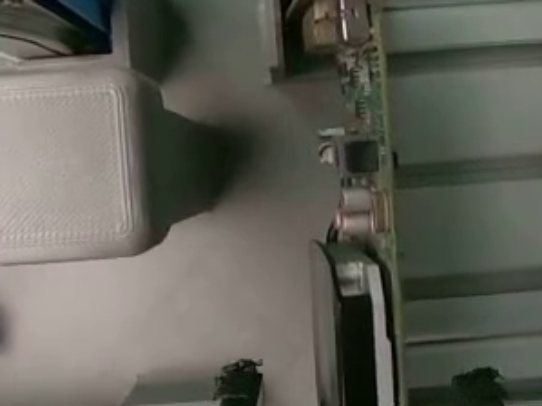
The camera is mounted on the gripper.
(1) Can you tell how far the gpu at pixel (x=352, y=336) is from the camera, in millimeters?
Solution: About 170 mm
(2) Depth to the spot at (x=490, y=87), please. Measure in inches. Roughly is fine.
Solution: About 10 in
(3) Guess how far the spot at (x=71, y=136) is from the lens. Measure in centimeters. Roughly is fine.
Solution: About 11 cm
